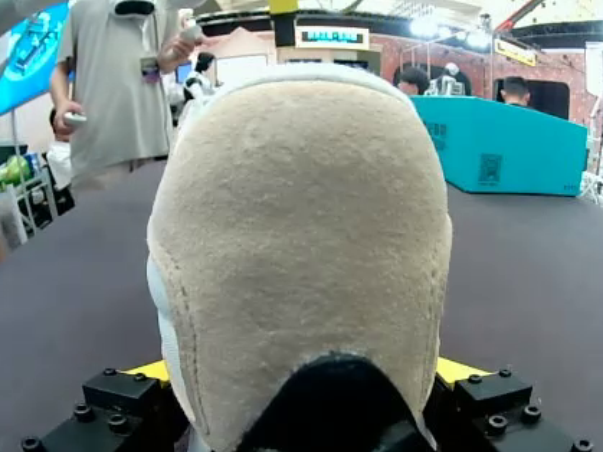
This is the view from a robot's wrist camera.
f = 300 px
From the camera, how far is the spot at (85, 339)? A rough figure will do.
The camera is 15 centimeters from the spot at (85, 339).
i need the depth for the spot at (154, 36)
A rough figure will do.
Depth: 78 centimeters.
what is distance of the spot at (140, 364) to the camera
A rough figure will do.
Depth: 13 centimeters.
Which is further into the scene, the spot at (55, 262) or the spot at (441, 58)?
It's the spot at (441, 58).
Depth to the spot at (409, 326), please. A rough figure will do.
Estimated at 6 centimeters.
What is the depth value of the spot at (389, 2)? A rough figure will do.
Looks like 530 centimeters.
